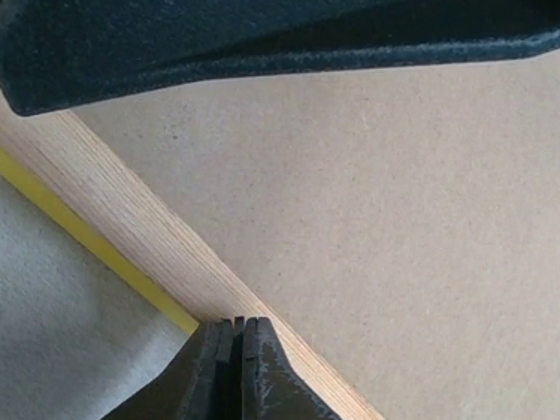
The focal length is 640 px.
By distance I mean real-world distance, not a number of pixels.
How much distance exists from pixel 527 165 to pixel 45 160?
0.191m

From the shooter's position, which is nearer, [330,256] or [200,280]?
[200,280]

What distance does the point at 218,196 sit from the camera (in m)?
0.160

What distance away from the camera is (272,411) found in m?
0.088

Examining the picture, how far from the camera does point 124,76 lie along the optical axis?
3.49 inches

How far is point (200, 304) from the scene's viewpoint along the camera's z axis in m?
0.150

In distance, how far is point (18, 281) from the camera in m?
0.136

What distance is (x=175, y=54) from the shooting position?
88 mm

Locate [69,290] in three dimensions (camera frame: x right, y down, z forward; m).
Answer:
(-0.047, 0.018, 0.143)

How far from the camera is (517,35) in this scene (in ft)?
0.280

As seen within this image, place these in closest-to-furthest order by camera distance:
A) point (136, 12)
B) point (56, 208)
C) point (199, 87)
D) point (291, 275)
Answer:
point (136, 12) → point (56, 208) → point (199, 87) → point (291, 275)

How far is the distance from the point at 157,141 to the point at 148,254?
1.05 inches

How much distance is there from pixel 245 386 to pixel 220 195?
69 mm

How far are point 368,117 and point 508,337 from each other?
11.7 centimetres

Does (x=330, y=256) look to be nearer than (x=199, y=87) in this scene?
No

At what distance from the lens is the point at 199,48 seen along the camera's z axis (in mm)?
88

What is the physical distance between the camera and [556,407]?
28.3 cm

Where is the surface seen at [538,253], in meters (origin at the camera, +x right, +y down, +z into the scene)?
(0.105, 0.018, 0.262)

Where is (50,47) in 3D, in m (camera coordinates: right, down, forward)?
(-0.030, -0.021, 0.083)

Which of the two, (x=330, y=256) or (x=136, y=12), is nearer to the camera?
(x=136, y=12)

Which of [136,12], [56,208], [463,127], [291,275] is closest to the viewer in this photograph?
[136,12]

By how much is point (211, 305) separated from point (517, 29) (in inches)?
3.69
